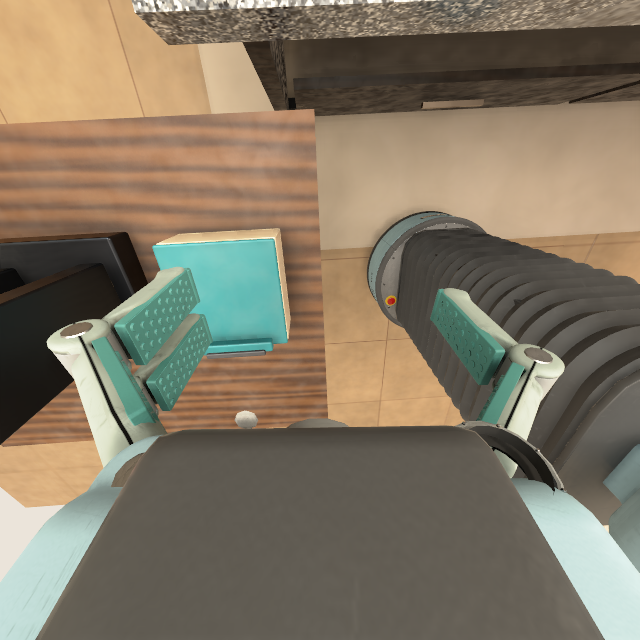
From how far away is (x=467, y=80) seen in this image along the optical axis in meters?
0.605

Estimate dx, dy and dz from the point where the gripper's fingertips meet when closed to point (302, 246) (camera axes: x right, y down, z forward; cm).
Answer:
(-2.4, -9.9, 23.2)

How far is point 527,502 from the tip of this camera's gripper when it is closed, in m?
0.107

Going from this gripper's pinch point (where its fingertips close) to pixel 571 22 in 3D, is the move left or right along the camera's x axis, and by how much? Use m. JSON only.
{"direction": "right", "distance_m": 0.264}

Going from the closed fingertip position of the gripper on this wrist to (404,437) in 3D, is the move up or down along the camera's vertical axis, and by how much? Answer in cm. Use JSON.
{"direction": "down", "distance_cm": 1.8}

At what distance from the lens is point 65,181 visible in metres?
0.313

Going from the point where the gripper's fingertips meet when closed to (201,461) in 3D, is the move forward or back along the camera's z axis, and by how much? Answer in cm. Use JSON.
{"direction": "back", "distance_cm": 11.2}

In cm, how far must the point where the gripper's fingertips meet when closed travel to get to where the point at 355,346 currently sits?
139.6

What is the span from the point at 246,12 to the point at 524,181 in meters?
1.343

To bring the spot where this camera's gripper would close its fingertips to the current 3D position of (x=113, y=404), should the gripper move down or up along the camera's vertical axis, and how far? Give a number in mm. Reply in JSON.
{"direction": "down", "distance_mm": 26}

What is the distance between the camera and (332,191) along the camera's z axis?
1086 millimetres

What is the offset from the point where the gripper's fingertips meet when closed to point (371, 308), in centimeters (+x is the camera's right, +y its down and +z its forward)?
(28.3, -5.5, 124.9)

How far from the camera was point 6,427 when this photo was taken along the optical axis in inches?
8.39

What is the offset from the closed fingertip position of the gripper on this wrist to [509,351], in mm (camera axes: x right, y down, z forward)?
(68, 19, -43)

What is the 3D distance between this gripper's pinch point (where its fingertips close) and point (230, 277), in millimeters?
211

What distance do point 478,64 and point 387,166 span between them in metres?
0.427

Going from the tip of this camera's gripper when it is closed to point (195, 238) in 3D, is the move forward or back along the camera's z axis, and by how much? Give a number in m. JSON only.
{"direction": "forward", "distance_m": 0.179}

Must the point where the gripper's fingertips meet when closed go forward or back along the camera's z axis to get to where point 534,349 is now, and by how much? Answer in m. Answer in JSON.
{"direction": "back", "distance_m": 0.046}

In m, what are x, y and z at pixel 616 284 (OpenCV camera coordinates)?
(0.560, -0.067, 0.477)

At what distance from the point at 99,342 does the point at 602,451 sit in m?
0.581
